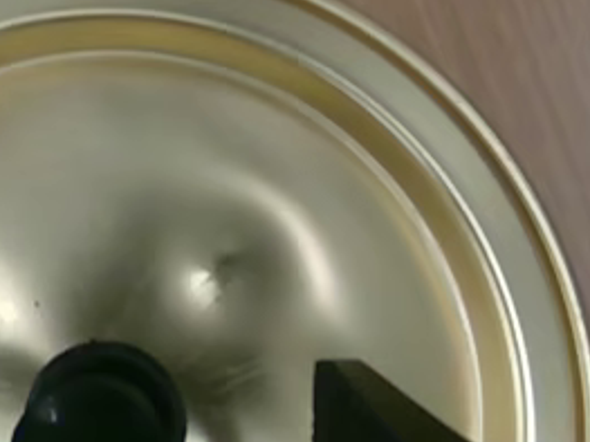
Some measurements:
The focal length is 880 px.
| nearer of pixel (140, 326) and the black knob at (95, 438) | The black knob at (95, 438). |
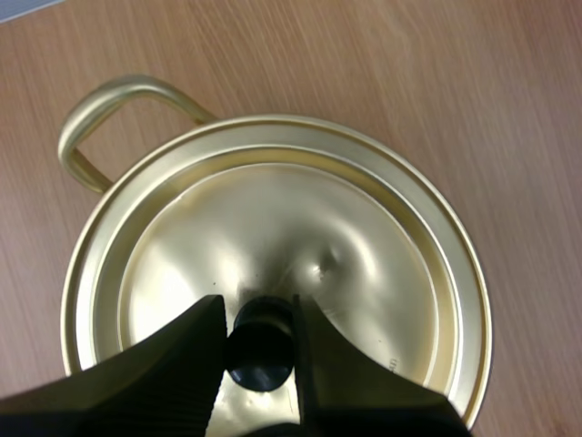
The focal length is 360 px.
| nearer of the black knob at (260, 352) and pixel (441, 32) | The black knob at (260, 352). |
